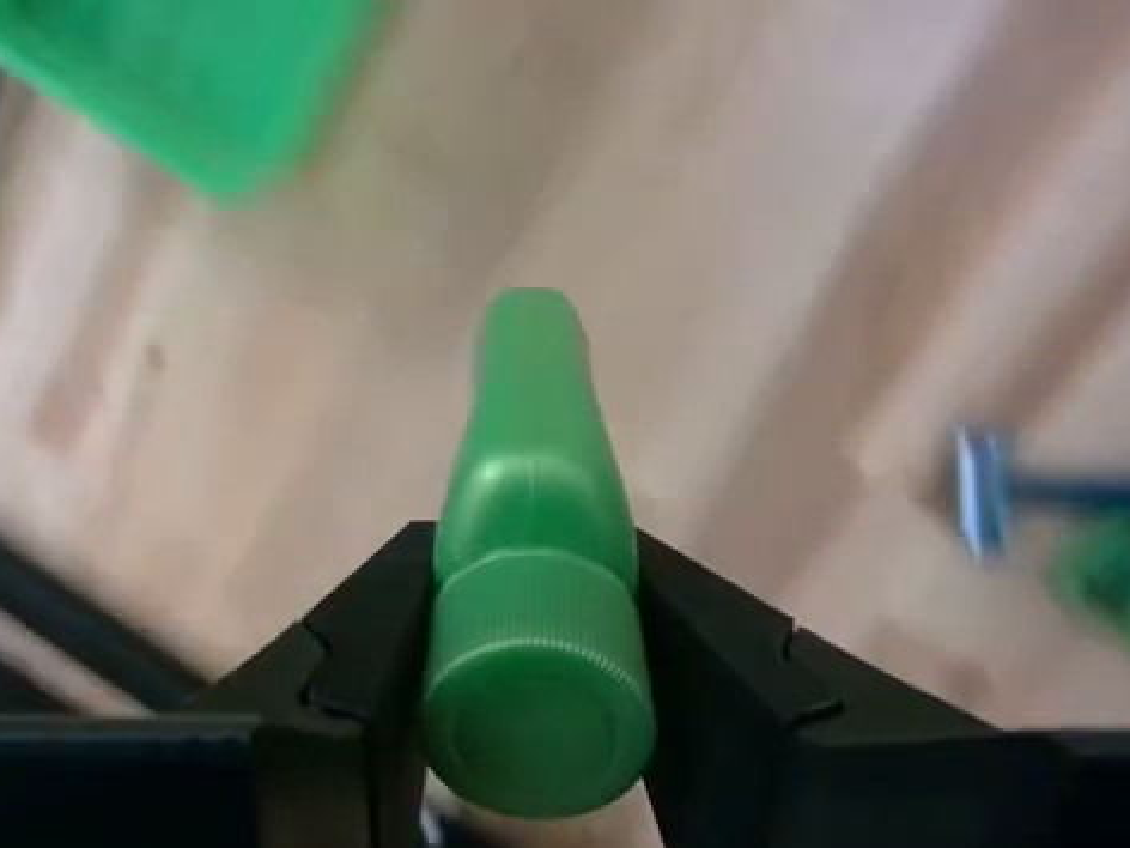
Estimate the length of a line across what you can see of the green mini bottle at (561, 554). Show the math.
Real size ≈ 2.3 cm
Opposite edges: (432, 554), (638, 554)
Size in the image = 638 - 432 = 206 px
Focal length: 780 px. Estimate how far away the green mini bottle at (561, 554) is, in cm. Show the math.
Depth = focal length · real size / size in the image = 780 · 2.3 / 206 = 8.7 cm
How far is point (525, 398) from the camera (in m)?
0.105
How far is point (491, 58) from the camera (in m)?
0.277
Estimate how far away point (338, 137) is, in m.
0.292
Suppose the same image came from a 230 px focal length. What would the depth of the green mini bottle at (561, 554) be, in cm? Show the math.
Depth = focal length · real size / size in the image = 230 · 2.3 / 206 = 2.6 cm
